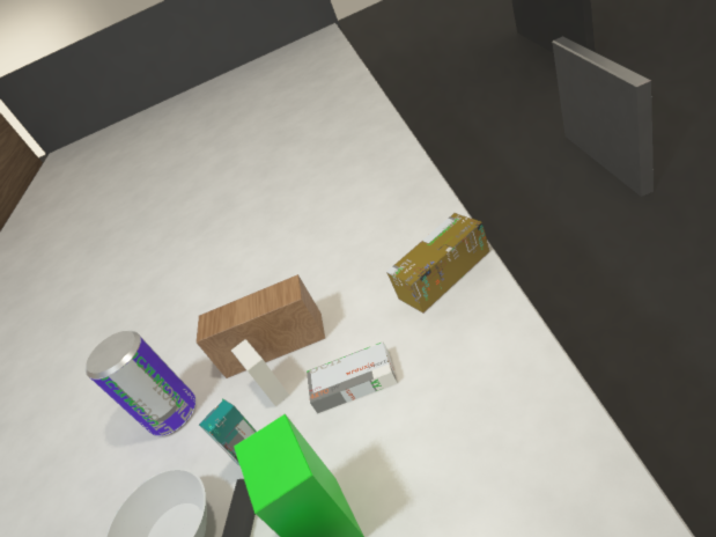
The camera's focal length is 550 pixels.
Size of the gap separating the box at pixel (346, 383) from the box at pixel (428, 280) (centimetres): 6.4
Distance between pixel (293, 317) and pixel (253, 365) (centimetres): 8.4
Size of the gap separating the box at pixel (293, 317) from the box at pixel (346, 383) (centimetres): 5.9
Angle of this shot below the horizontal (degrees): 37
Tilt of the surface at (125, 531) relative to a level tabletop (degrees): 61
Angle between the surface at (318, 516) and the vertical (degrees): 0
